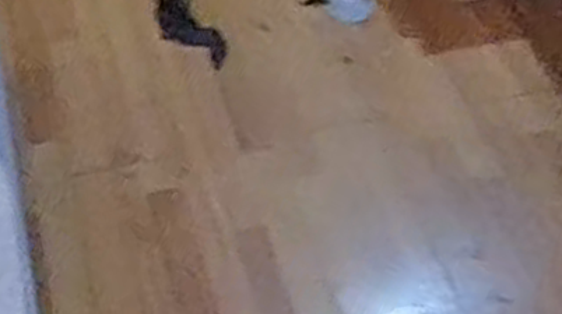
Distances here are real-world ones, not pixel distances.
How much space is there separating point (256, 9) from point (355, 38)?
232mm

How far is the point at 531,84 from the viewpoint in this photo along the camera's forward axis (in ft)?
7.46

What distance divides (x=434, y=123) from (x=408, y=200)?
0.704 feet

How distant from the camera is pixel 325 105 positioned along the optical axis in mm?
2043

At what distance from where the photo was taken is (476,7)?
243.2 centimetres

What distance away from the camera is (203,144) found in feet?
6.62

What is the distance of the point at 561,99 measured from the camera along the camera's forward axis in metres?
2.28

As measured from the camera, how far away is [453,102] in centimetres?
213.2

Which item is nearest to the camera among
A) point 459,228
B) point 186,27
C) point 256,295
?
point 256,295

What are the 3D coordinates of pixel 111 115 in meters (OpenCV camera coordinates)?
(-0.354, -0.088, 2.052)

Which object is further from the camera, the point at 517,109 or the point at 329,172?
the point at 517,109

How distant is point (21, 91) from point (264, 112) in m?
0.49

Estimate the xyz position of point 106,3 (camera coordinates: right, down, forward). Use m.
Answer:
(-0.390, -0.346, 2.206)

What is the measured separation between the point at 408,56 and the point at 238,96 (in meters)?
0.41

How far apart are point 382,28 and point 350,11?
3.50 inches

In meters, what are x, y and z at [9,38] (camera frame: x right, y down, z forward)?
(-0.573, -0.251, 2.054)

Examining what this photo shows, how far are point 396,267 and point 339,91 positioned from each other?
1.351ft

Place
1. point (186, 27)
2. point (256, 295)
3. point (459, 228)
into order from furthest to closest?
point (186, 27) > point (459, 228) > point (256, 295)

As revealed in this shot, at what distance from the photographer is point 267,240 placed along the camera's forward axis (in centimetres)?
181.5

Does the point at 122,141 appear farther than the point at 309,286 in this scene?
Yes

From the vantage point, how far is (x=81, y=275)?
1629 mm

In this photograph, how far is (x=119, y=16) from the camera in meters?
2.18

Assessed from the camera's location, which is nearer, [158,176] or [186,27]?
[158,176]
